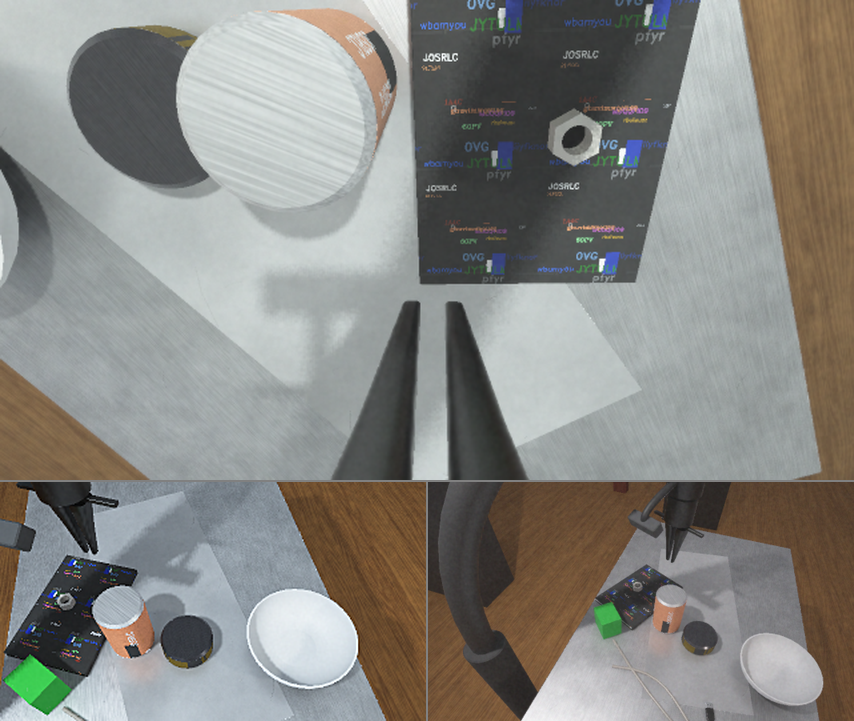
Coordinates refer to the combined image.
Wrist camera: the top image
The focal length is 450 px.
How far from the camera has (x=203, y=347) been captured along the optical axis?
0.36m

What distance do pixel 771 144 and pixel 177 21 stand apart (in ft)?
4.06

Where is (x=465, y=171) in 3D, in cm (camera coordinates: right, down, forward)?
(2.3, -4.2, 27.5)

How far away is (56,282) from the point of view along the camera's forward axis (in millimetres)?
331

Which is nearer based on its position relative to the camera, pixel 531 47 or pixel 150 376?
pixel 531 47

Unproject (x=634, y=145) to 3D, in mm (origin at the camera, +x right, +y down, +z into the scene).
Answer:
(123, -56, 266)

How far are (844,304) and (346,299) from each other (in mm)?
1538

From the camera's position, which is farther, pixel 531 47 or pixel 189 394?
pixel 189 394

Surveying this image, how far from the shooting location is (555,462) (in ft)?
1.37

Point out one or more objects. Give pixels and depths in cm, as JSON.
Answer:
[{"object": "book", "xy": [502, 131], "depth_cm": 26.3}, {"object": "can", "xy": [133, 103], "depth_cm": 23.5}, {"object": "nut", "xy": [583, 146], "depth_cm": 25.9}]

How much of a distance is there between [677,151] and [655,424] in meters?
0.25

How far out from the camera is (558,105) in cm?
25.6

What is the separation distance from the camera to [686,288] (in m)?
0.33

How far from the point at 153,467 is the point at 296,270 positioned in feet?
0.91

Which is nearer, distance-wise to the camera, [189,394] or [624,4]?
[624,4]

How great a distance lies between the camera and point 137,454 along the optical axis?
420mm

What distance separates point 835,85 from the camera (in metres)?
0.98

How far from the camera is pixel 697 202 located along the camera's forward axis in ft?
0.96
